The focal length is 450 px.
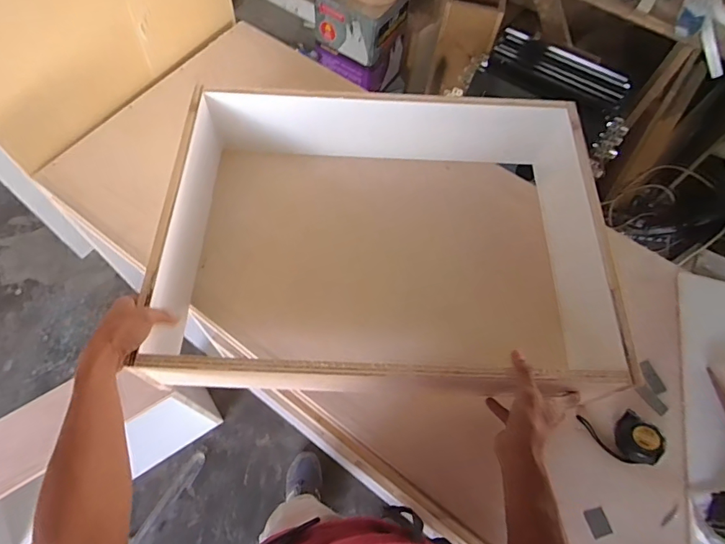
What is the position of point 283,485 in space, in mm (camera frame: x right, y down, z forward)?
(-235, 637, 1350)

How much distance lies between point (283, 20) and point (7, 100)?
1.766m

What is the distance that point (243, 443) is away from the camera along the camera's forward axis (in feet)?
4.614

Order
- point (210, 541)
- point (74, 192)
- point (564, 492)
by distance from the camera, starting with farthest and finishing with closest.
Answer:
point (210, 541) → point (74, 192) → point (564, 492)

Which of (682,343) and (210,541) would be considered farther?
(210,541)

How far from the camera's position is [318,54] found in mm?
1513

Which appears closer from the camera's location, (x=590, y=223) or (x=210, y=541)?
(x=590, y=223)

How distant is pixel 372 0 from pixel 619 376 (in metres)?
1.238

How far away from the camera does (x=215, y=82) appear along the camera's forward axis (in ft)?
3.179

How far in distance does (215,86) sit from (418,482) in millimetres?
860

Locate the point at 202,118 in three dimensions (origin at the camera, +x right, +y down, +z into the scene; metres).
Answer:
(-0.279, -0.266, 0.781)

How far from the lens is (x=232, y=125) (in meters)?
0.850

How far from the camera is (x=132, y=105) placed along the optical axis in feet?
3.109

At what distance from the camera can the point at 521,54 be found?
138.9 cm

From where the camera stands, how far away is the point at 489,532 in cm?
64.0

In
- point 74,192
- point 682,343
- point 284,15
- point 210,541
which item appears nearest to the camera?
point 682,343

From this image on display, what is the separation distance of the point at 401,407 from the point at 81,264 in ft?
4.841

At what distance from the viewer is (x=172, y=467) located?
135.9cm

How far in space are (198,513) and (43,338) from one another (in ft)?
2.616

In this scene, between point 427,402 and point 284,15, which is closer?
point 427,402

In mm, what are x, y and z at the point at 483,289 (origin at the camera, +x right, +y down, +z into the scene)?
(225, 33, 857)

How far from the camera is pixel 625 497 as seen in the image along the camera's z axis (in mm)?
665

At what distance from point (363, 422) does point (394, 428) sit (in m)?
0.049
